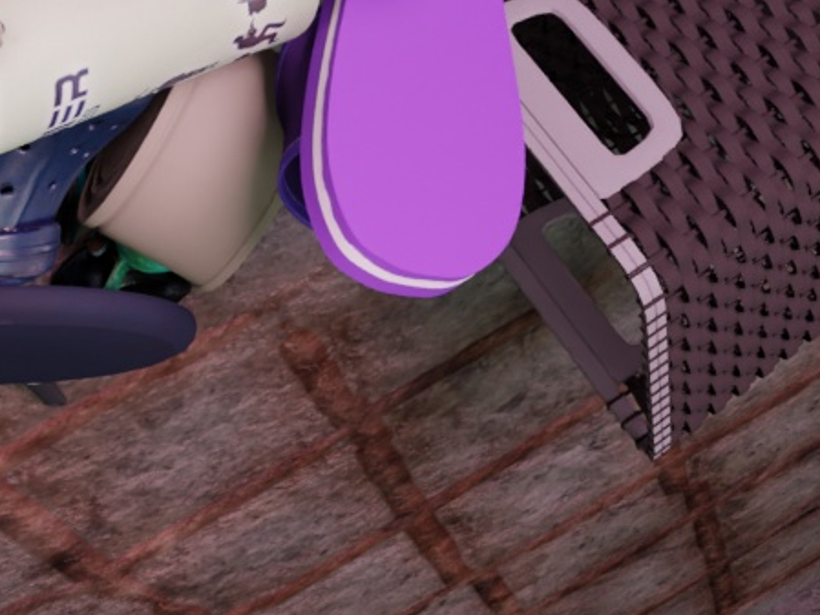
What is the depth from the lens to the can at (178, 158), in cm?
85.5
